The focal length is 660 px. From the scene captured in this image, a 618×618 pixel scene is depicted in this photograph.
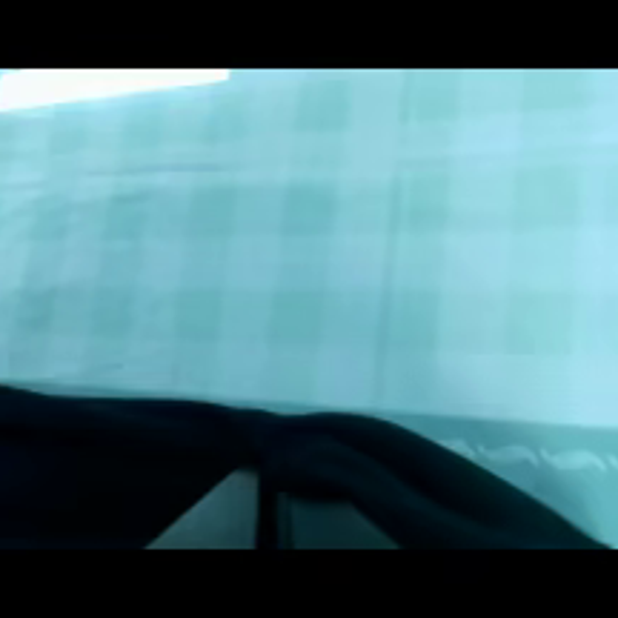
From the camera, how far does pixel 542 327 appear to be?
41.0cm

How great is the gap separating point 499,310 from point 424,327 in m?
0.047

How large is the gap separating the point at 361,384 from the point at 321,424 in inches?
1.47

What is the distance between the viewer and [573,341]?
1.321ft

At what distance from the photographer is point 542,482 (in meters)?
0.383

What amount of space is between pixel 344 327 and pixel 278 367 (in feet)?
0.174

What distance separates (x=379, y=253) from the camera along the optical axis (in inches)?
17.75

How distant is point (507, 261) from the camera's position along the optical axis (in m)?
0.423

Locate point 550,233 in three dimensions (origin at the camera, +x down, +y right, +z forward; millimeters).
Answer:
(-46, 148, 417)

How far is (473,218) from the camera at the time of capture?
1.422ft

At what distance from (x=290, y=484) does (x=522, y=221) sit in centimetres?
30.7

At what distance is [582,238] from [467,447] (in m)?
0.143

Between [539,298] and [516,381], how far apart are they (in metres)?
0.053

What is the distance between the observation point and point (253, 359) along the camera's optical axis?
460mm

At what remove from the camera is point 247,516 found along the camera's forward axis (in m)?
0.143

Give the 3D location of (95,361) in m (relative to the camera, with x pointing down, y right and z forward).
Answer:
(0.041, -0.167, 0.502)

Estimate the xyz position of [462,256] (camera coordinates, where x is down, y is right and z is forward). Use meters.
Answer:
(-0.034, 0.098, 0.432)

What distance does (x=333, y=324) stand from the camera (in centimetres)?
45.0
